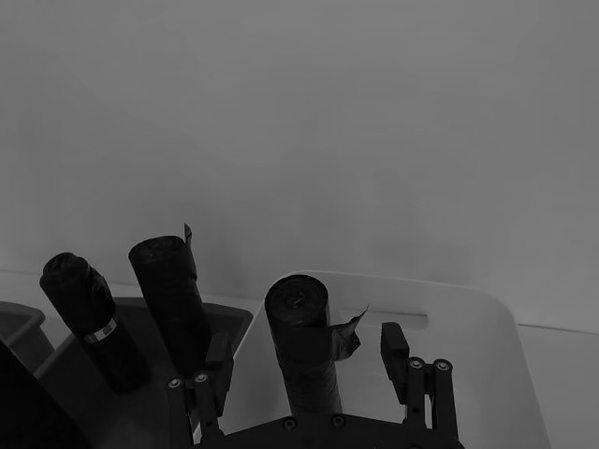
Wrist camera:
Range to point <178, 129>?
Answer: It's roughly 0.370 m from the lens.
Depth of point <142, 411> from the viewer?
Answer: It's about 0.362 m away.
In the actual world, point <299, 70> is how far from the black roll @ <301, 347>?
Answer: It's about 0.221 m.
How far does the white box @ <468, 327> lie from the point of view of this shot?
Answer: Roughly 0.313 m from the viewpoint.
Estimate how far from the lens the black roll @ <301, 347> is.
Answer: The camera is 0.234 m from the black roll @ <301, 347>.
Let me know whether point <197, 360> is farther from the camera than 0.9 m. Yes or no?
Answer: no
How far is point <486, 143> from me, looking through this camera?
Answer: About 0.302 m from the camera.
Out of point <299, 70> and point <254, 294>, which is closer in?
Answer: Point <299, 70>, I think.
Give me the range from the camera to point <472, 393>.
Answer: That's 0.328 m.
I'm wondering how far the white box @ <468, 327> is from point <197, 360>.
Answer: ~0.250 m
